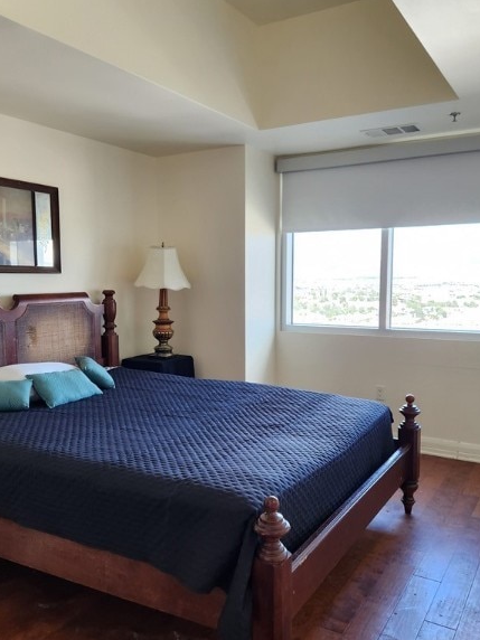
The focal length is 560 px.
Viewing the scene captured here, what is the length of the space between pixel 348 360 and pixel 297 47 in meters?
2.29

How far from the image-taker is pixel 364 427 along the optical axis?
268 cm

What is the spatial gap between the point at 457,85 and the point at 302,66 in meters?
1.07

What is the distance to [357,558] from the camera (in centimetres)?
260

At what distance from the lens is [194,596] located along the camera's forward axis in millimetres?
1819

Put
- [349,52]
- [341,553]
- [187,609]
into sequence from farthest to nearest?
[349,52]
[341,553]
[187,609]

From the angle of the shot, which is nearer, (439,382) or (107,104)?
(107,104)

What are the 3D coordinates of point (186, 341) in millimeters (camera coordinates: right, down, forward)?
(-447, 183, 4631)

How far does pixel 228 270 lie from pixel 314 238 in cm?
81

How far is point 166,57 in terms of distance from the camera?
119 inches

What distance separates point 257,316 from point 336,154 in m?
1.38

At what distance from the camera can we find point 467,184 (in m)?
3.95

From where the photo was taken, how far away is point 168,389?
3397 mm

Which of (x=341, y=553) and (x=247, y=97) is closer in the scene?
(x=341, y=553)

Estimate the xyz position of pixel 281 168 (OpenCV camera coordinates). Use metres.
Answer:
(0.34, -1.23, 4.61)

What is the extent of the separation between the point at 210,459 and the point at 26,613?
38.2 inches

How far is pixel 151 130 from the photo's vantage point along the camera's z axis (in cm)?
381

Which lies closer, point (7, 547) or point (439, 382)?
point (7, 547)

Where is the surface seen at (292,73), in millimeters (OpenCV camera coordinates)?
(340, -1600, 3694)

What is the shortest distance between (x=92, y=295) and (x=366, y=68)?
2403 millimetres

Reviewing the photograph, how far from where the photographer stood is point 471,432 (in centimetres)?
402

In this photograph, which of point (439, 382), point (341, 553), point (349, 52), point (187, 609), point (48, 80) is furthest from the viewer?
point (439, 382)

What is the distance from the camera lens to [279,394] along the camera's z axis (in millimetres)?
3261
